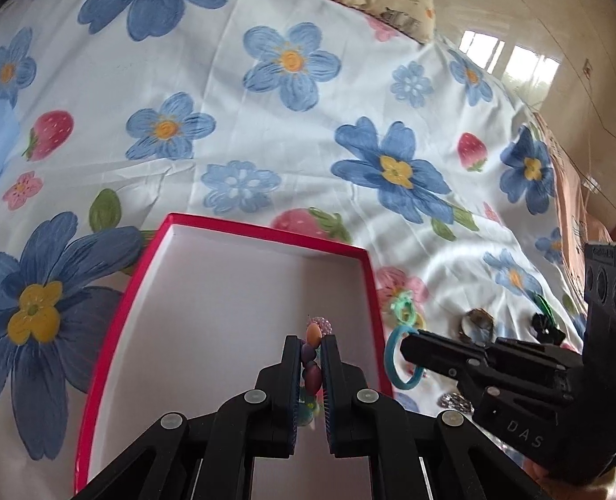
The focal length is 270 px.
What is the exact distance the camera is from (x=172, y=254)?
0.807ft

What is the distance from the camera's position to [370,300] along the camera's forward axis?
0.828ft

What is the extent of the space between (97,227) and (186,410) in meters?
0.245

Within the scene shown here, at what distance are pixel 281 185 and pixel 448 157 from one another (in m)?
0.456

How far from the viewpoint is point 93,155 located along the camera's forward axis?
30.9 cm

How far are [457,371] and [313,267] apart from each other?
184 mm

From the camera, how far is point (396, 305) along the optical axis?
0.281m

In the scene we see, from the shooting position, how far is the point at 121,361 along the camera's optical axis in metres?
0.160

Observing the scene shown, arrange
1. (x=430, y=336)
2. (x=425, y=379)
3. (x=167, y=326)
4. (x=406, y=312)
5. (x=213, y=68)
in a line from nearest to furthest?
(x=430, y=336) → (x=167, y=326) → (x=425, y=379) → (x=406, y=312) → (x=213, y=68)

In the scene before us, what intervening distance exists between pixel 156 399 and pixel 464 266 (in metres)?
0.435

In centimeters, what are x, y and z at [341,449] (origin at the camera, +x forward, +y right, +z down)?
(6.0, 0.9, 5.5)

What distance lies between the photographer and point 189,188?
337 millimetres

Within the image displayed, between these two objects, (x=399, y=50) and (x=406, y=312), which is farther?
(x=399, y=50)

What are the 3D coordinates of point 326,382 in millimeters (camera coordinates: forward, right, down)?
(84, 6, 44)

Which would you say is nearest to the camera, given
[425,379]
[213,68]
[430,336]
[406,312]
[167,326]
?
[430,336]

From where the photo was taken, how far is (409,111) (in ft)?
1.683

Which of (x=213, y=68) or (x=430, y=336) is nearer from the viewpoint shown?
(x=430, y=336)

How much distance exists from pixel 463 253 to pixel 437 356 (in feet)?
1.104

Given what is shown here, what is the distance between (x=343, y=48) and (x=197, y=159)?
0.327 metres

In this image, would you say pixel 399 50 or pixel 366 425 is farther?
pixel 399 50

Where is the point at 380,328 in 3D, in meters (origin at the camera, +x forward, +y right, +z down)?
(0.221, 0.062, 0.066)

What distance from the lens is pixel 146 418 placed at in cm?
13.9

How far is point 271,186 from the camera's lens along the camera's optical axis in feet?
1.263
